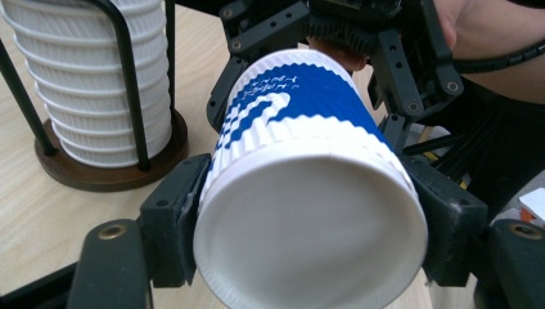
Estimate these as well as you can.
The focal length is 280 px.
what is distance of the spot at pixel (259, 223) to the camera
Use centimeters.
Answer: That's 7.0 centimetres.
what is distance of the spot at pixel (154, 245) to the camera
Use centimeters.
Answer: That's 6.9 centimetres.
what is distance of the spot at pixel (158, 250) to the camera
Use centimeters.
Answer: That's 7.0 centimetres.
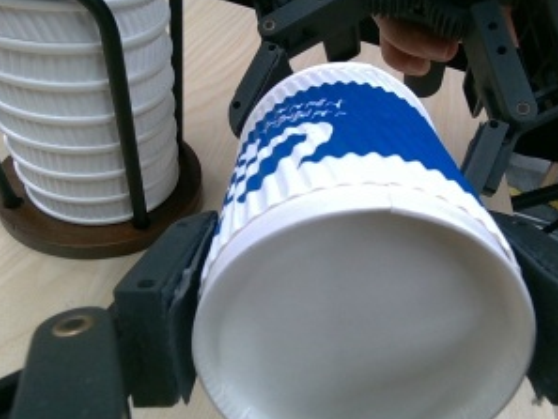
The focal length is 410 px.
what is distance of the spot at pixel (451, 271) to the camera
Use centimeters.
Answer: That's 6.4 centimetres.
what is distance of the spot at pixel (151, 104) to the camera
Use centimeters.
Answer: That's 18.1 centimetres.
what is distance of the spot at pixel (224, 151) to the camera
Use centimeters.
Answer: That's 28.6 centimetres.
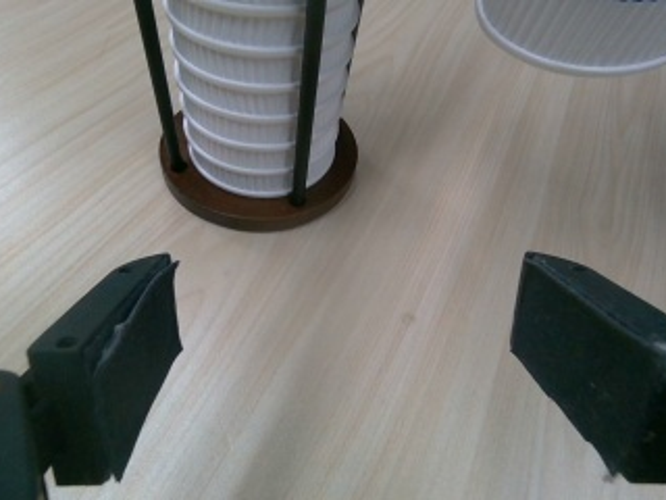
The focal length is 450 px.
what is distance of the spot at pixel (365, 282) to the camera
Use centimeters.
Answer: That's 21.3 centimetres.
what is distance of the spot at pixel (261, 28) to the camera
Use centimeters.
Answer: That's 15.2 centimetres.
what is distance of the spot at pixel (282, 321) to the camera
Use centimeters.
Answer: That's 19.3 centimetres.
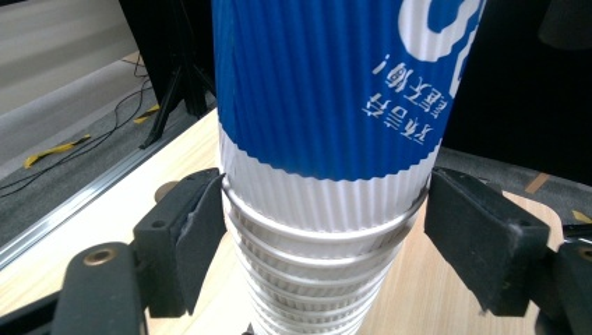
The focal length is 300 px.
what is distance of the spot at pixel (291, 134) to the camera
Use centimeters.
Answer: That's 6.3 centimetres.
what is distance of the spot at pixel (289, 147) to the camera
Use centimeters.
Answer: That's 6.5 centimetres.
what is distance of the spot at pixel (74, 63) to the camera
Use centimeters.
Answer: That's 140.4 centimetres.
